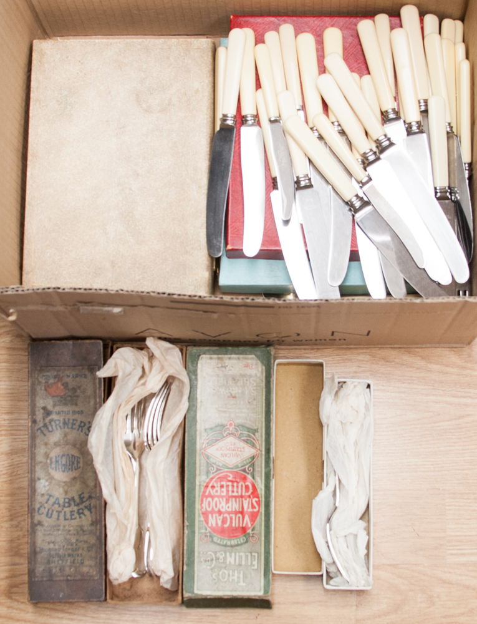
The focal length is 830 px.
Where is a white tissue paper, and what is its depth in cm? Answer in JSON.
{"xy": [153, 463], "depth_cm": 83.0}
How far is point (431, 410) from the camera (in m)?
0.876
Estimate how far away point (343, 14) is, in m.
0.863
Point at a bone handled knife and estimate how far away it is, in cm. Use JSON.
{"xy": [318, 182], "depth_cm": 81.1}
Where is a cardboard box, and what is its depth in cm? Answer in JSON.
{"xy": [229, 478], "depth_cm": 83.5}
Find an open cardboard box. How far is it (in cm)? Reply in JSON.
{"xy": [302, 467], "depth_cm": 85.1}
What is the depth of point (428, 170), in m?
0.807
